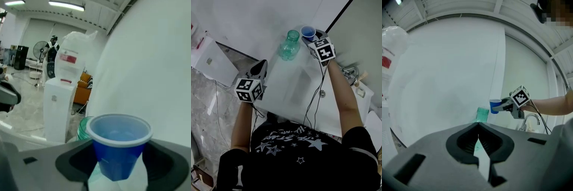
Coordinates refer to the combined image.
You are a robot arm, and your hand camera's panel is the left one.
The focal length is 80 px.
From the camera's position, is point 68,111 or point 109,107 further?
point 68,111

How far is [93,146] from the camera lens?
7.7 cm

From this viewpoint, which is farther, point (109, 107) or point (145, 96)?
point (109, 107)

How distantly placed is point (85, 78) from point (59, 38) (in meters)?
2.486

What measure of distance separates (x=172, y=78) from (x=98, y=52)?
3.791 m

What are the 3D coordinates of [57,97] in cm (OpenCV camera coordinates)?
(-37.6, 1.7, 77.7)

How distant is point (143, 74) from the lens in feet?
0.691

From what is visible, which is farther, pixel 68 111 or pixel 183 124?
pixel 68 111

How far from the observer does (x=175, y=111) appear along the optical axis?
85 mm

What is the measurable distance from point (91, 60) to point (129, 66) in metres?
3.544

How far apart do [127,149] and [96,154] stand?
41 mm

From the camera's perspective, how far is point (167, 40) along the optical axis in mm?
133

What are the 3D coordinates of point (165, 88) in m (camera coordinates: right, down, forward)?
(0.145, -0.017, 0.120)

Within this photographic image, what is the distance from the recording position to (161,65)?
143 millimetres

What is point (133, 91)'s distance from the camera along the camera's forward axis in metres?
0.242

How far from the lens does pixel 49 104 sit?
0.799 meters

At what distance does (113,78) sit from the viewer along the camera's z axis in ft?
1.652

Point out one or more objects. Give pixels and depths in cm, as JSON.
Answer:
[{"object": "cup", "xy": [118, 144], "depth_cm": 5.3}]
